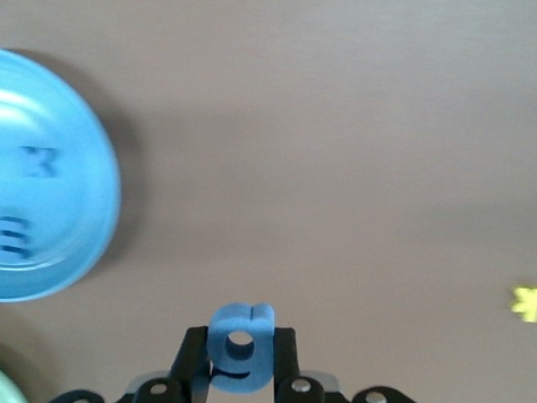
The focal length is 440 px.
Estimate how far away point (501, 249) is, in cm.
37.8
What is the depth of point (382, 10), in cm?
32.4
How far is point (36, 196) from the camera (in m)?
0.349
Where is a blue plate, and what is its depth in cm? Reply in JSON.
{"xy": [13, 181], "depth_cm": 34.5}
